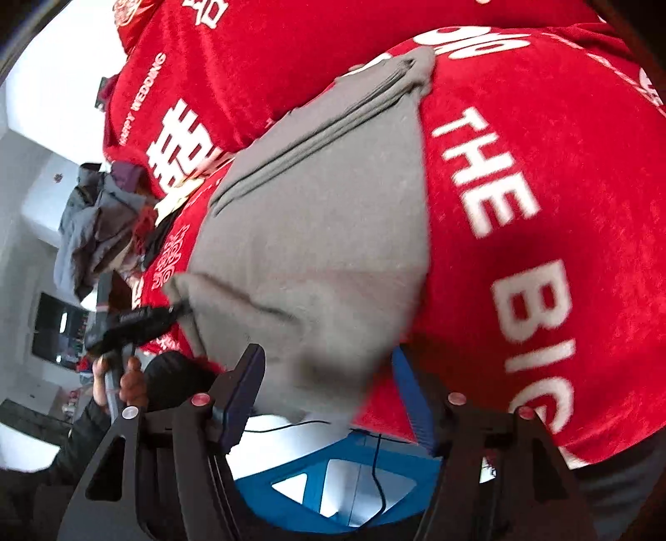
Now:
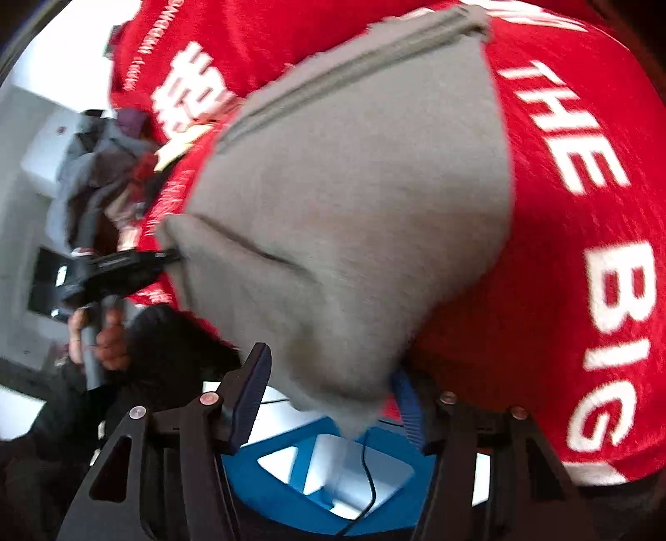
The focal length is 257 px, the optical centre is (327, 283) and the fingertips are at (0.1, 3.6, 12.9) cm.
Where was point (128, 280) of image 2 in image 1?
[144, 330]
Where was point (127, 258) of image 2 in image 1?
[143, 313]
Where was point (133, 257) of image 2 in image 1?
[149, 312]
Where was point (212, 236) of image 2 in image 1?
[214, 292]
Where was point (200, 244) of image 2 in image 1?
[204, 299]
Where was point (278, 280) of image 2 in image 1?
[268, 324]
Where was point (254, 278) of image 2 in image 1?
[249, 323]
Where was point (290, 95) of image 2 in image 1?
[270, 163]
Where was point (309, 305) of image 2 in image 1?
[295, 343]
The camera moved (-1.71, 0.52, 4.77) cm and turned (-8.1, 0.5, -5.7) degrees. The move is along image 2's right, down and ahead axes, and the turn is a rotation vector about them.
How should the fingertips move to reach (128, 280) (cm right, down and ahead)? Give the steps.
Same point in image 1: (144, 330)
Lens distortion: too large to triangulate
Depth ≈ 24.1 cm
Right of the camera ≈ -24.0 cm
Down from the camera ≈ -0.3 cm
From the fingertips = (right, down, depth) − fingertips = (-24.0, -0.3, 24.1) − (0.1, 3.6, 12.9) = (-24.1, -3.9, 11.2) cm
Is that point where the fingertips would close? no
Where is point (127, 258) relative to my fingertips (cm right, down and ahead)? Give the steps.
Same point in image 1: (143, 313)
Lens distortion: too large to triangulate
Depth ≈ 21.9 cm
Right of the camera ≈ -22.1 cm
Down from the camera ≈ -2.7 cm
From the fingertips = (right, down, depth) − fingertips = (-22.1, -2.7, 21.9) − (0.1, 3.6, 12.9) = (-22.2, -6.3, 9.0) cm
Is that point where the fingertips would close? no
